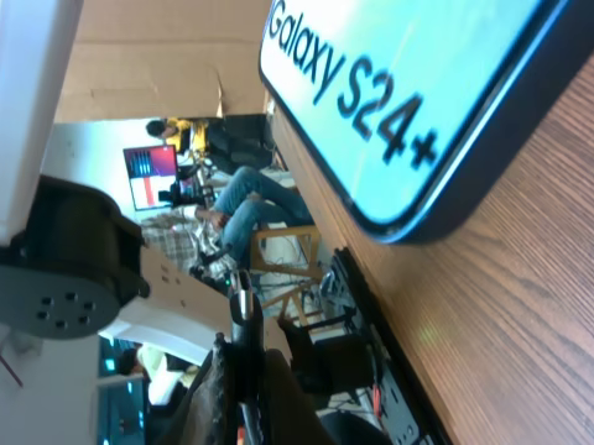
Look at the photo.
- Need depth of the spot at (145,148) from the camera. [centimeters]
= 342.1
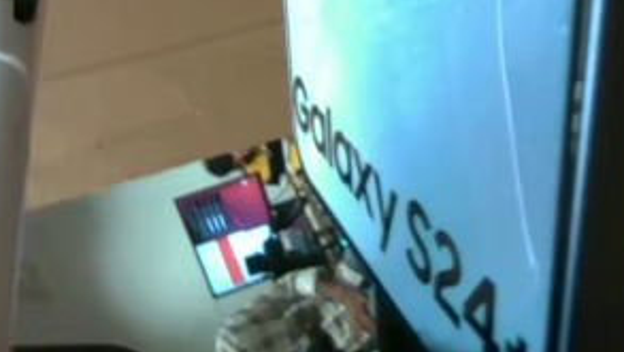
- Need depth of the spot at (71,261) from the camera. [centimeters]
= 360.5
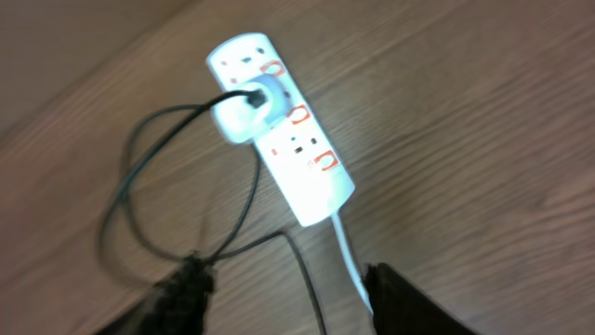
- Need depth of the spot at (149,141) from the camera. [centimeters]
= 35.9
